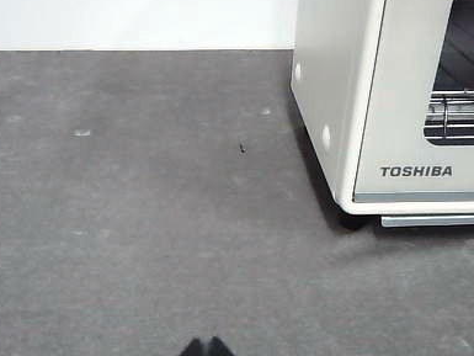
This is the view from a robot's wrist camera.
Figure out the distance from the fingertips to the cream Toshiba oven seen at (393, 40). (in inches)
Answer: 8.6
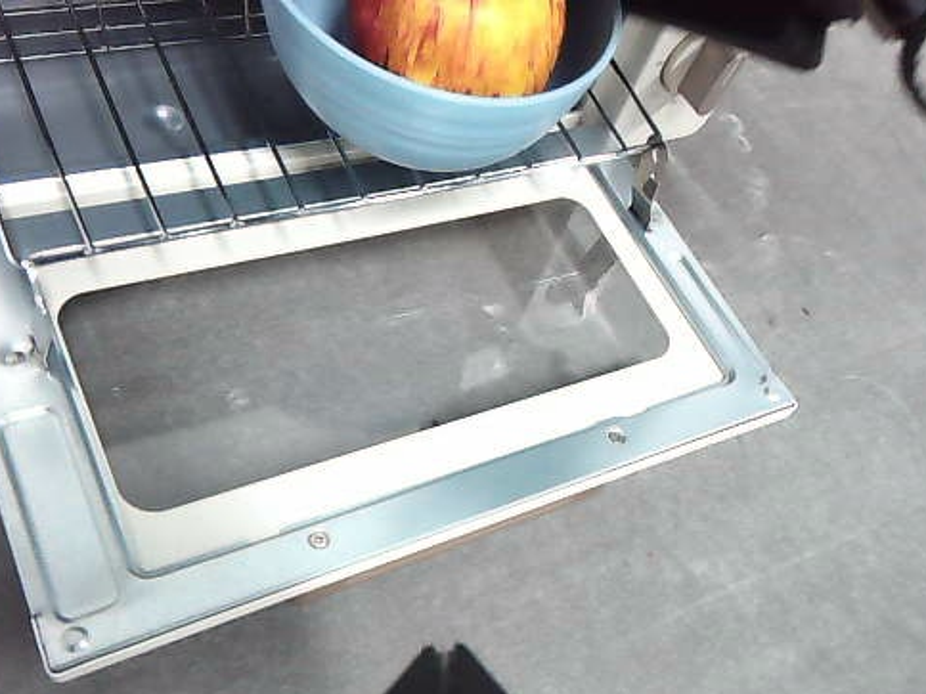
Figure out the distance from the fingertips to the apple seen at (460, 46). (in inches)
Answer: 8.6
